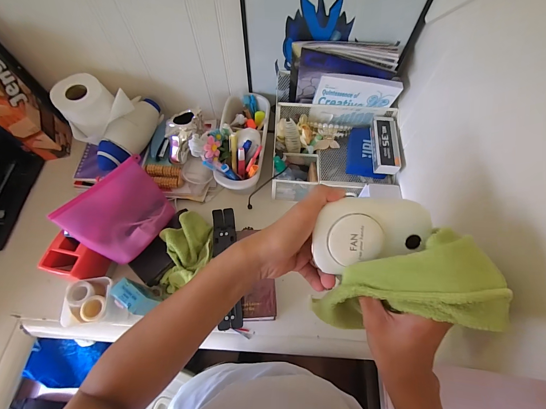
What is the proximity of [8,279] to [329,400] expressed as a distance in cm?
69.5

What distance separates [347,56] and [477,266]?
41.1cm

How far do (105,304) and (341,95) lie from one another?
57.2 cm

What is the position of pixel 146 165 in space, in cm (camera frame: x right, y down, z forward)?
(-29.4, -9.0, 62.9)

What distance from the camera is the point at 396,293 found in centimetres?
23.2

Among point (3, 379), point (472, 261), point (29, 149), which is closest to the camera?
point (472, 261)

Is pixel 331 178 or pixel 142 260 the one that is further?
pixel 331 178

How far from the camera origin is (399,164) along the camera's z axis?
0.50 meters

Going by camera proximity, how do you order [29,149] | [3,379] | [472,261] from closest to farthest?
[472,261], [3,379], [29,149]

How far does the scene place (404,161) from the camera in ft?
1.69

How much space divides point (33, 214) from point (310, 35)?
733 millimetres

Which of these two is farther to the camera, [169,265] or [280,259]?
[169,265]

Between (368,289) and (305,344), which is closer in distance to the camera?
(368,289)

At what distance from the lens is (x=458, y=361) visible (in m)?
0.33

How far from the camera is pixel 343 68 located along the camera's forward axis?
508 mm

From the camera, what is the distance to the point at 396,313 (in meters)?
0.24

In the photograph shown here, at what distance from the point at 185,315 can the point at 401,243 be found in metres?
0.22

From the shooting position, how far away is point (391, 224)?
263 mm

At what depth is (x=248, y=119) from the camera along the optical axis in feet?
2.01

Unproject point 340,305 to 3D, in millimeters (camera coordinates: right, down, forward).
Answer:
(75, 111, 296)

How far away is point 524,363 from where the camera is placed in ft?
0.84

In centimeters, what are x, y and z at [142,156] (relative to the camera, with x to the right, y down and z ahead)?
(-30.4, -11.3, 63.1)

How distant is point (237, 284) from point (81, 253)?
367mm
